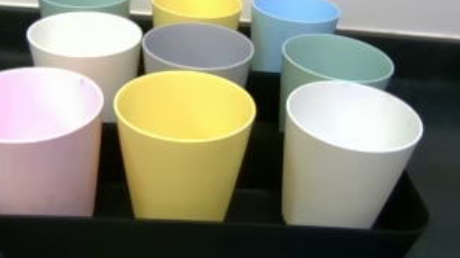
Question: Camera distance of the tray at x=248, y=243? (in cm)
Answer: Approx. 26.5 cm.

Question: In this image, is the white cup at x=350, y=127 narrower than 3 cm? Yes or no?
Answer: No.

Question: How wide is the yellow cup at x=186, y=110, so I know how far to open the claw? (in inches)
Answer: Approx. 2.5 in.

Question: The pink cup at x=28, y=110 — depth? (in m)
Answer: Approx. 0.278 m.

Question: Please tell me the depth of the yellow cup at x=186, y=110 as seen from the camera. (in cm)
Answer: Approx. 30.1 cm.

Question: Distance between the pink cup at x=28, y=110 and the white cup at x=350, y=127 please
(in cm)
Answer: Approx. 19.0 cm.

